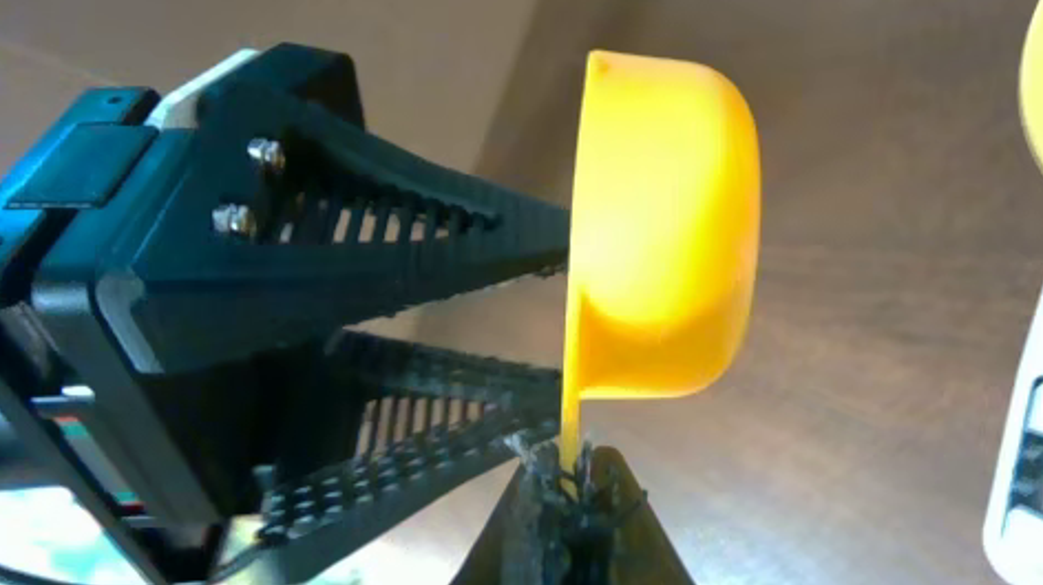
**How far is the small yellow plastic scoop @ (666, 204) from me, looking through this camera, in centimeters? No need to be exact.**
The small yellow plastic scoop @ (666, 204) sits about 10 cm away.

**Tell me the width of the small yellow plastic scoop @ (666, 204) in the real world. Give it in centimeters. No need to be exact.**
Roughly 3 cm.

**Measure the small yellow plastic scoop @ (666, 204) for me, longest side. Give it in centimeters. No need to be exact.**
It's 5 cm long.

